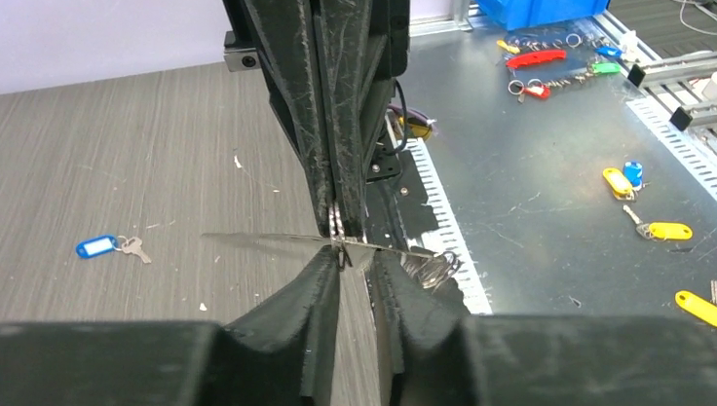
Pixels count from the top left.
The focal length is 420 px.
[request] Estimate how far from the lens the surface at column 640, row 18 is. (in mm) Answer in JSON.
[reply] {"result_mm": 2325}
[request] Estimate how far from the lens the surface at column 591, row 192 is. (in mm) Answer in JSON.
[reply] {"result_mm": 554}
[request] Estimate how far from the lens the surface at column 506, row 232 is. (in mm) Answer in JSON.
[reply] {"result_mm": 523}
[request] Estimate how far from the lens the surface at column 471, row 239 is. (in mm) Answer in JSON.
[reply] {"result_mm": 520}
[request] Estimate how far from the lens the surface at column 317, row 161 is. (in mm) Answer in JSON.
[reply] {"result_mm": 128}
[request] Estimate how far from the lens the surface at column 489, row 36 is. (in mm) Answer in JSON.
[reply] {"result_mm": 806}
